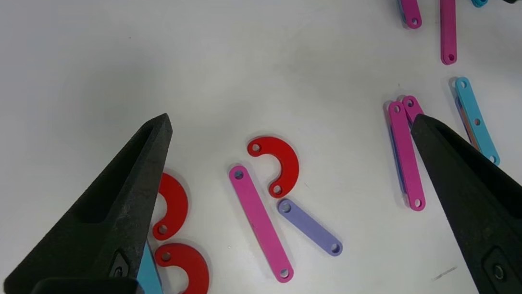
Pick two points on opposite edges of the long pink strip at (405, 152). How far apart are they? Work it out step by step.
Actual size ≈ 12.9 cm
Edges: (396, 101), (417, 210)
Size in pixels = √((417 − 396)² + (210 − 101)²) = 111 px
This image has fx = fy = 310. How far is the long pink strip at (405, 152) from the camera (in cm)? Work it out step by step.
Depth = focal length × actual size / size in pixels = 310 × 12.9 / 111 = 36.0 cm
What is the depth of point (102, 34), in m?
0.326
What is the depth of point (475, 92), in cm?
40.3
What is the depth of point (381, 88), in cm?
37.8
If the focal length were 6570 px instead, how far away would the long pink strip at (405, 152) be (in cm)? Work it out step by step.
Depth = focal length × actual size / size in pixels = 6570 × 12.9 / 111 = 763.5 cm
